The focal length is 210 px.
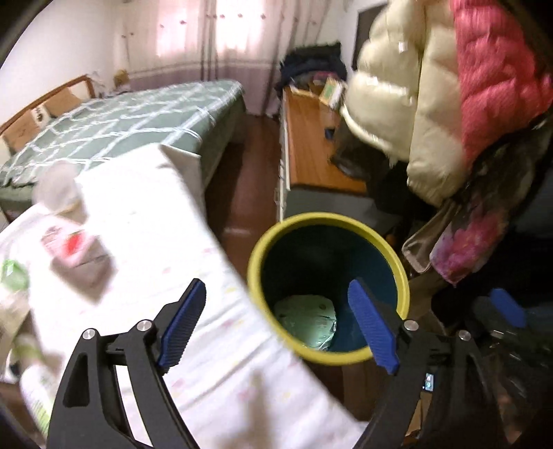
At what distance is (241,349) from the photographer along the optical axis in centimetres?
16.2

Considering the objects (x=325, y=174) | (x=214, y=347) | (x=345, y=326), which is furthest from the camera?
(x=325, y=174)

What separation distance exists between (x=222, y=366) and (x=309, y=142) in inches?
34.26

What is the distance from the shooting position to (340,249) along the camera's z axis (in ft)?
1.236

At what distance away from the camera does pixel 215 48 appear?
6.370 ft

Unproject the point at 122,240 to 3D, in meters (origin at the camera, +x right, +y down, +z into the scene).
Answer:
(-0.190, 0.016, 0.217)

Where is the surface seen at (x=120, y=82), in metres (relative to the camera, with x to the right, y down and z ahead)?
(-2.349, -2.215, 2.016)

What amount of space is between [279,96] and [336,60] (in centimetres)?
79.2

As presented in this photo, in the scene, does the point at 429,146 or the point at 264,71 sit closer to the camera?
the point at 429,146

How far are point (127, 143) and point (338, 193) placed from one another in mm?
933

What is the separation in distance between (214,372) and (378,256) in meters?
0.303

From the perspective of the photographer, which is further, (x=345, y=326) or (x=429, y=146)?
(x=345, y=326)

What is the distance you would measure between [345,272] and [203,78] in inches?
116.92

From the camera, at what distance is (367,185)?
55.8 cm

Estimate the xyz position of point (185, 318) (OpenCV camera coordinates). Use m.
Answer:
(-0.039, 0.040, 0.082)

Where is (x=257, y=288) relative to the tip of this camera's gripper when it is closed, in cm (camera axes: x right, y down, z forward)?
(-2.0, 4.0, 12.0)

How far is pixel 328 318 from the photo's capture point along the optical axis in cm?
43.1

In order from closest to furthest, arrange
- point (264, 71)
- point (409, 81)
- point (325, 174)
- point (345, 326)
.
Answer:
point (409, 81) → point (345, 326) → point (325, 174) → point (264, 71)

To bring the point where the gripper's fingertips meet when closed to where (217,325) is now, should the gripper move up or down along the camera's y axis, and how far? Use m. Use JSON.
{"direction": "down", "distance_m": 0.054}

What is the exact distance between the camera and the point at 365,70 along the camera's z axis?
0.304 m

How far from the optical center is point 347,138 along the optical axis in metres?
0.624

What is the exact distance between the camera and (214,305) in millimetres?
187

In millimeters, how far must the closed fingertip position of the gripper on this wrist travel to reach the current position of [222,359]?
93

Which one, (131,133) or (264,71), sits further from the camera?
(264,71)

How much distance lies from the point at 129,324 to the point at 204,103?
137.6cm

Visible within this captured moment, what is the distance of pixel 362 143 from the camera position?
0.588m

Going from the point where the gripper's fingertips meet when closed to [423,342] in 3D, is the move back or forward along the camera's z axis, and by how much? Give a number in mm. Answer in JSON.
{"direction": "back", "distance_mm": 75}
